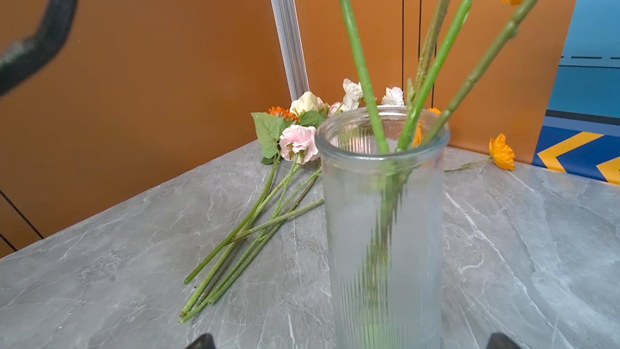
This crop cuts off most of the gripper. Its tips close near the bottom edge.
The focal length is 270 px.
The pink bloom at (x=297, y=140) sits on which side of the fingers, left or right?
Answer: Left.
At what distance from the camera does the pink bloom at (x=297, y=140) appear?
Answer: 48.7 centimeters.
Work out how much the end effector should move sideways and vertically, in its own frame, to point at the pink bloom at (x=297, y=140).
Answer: Left by 9.1 centimeters; down by 5.8 centimeters.
